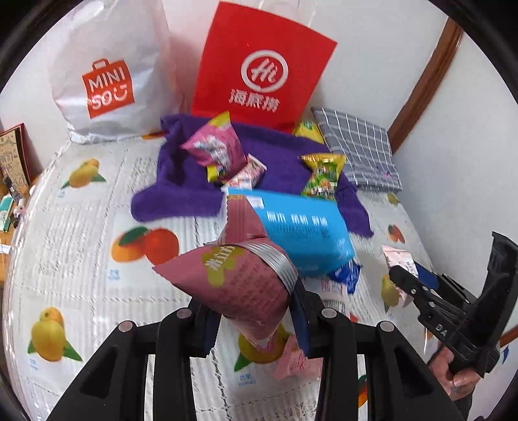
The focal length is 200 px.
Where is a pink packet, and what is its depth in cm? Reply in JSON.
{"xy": [214, 149], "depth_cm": 23.7}
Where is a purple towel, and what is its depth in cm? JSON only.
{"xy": [181, 191], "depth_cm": 21.6}
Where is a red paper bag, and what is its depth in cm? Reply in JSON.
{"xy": [262, 65], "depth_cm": 26.2}
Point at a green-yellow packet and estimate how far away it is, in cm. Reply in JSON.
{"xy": [322, 175], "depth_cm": 31.6}
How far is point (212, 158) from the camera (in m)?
0.248
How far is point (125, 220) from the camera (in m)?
0.208
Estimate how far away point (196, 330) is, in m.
0.069
